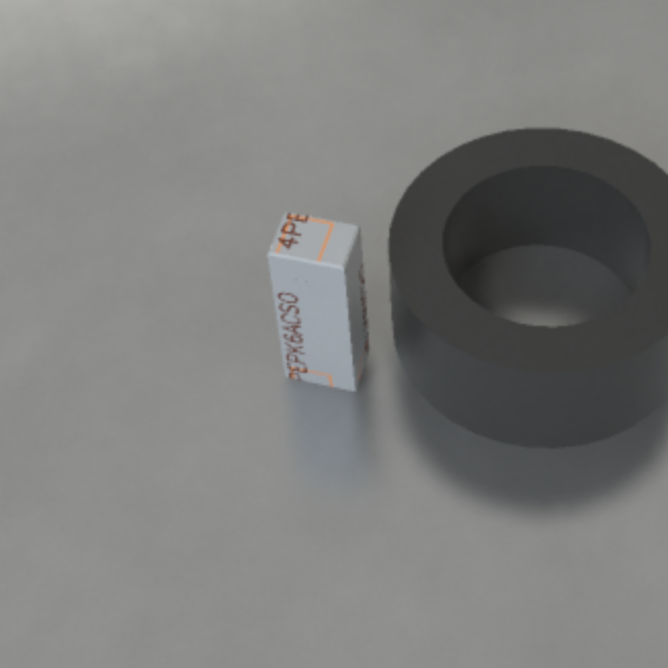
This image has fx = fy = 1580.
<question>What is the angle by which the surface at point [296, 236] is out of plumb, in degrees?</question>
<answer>90</answer>
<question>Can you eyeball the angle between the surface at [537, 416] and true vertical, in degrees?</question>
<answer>0</answer>
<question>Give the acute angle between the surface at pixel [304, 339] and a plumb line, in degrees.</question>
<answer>0</answer>
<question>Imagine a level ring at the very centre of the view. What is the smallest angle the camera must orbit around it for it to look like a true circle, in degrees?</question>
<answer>36</answer>
